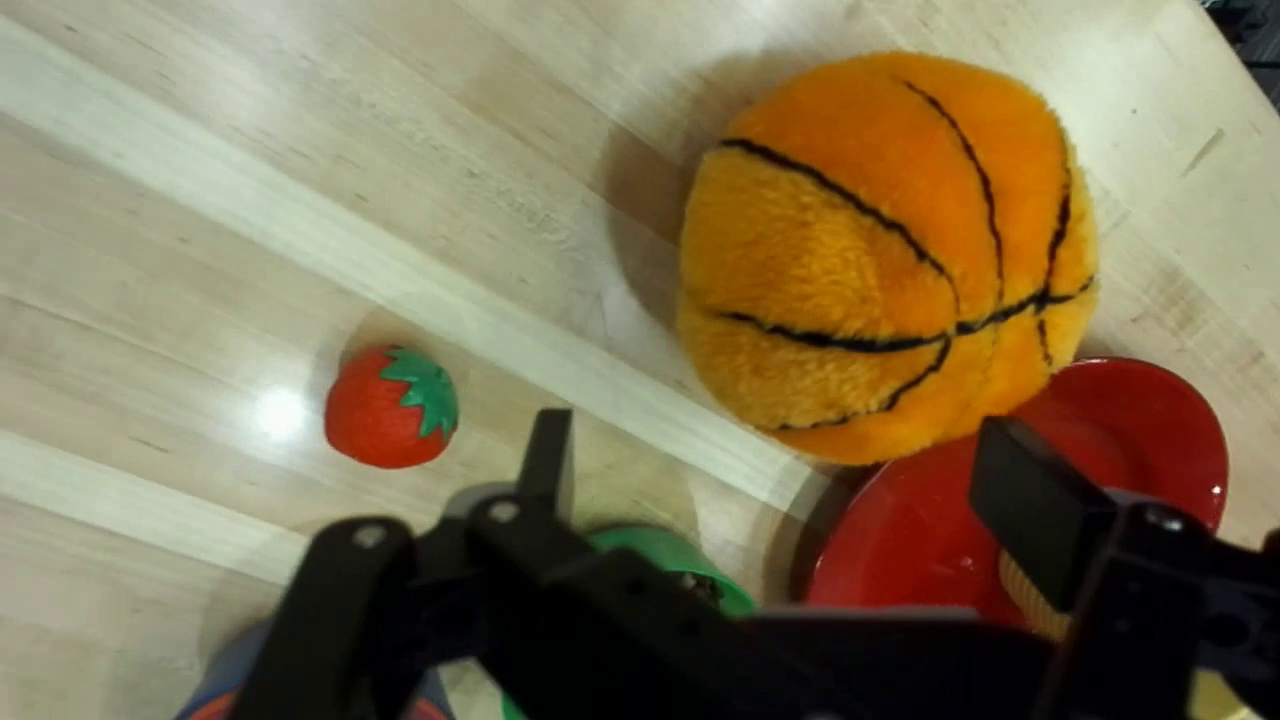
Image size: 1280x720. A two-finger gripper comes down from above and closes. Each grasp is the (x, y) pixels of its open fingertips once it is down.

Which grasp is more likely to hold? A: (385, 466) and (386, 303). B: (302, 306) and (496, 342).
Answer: A

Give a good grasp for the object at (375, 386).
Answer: [[297, 379], [487, 397]]

